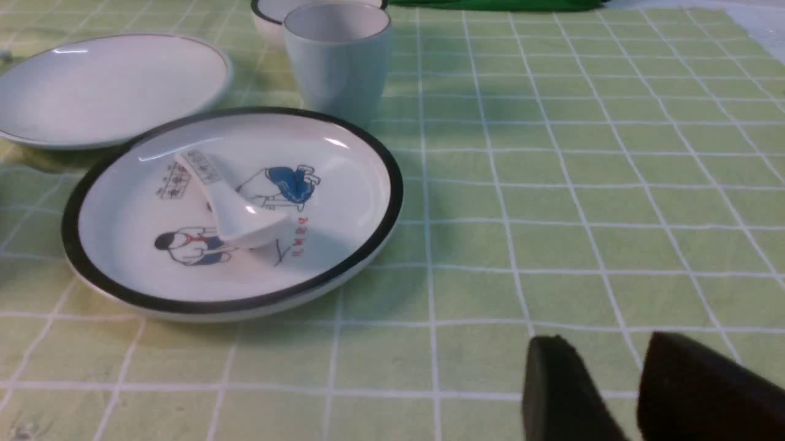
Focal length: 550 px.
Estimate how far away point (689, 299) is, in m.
0.289
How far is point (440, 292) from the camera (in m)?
0.291
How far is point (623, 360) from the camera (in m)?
0.261
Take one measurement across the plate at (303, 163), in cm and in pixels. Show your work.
True size ≈ 18.0 cm
Edges: (63, 244), (402, 184)
Size in the image = √((402 − 63)² + (244 − 184)²) = 344 px
